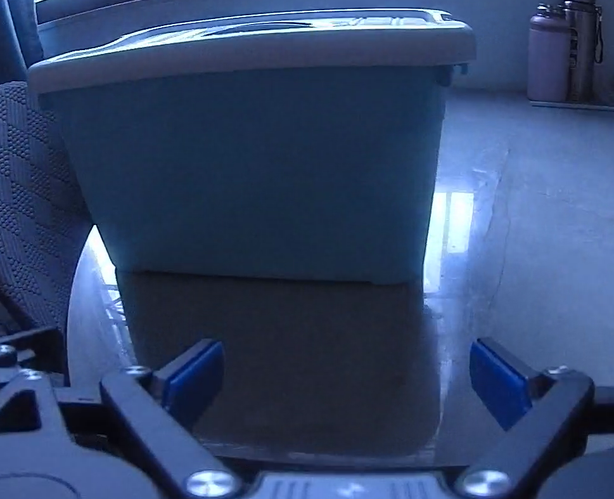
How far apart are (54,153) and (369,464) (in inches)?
35.68

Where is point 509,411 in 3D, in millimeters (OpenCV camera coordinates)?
(46, 38, 97)

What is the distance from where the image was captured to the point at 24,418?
75mm

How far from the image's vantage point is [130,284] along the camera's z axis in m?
0.37

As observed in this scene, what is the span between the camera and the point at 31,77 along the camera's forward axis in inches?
10.31

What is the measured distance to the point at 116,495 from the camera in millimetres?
51

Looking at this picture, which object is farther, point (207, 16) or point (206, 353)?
point (207, 16)

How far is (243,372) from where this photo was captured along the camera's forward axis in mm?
280

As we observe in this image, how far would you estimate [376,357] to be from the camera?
0.28 metres

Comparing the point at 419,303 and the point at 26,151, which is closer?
the point at 419,303

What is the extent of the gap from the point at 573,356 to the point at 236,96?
10.14 inches

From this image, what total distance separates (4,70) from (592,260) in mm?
1151

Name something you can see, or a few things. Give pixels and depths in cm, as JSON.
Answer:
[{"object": "box", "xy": [255, 176], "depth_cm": 29.6}]

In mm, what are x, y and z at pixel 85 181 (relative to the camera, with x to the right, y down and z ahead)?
(-167, -49, 324)

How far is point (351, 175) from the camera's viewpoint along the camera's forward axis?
0.28m

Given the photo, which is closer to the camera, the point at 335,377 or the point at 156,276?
the point at 335,377

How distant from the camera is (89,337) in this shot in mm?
314

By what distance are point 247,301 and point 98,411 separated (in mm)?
255
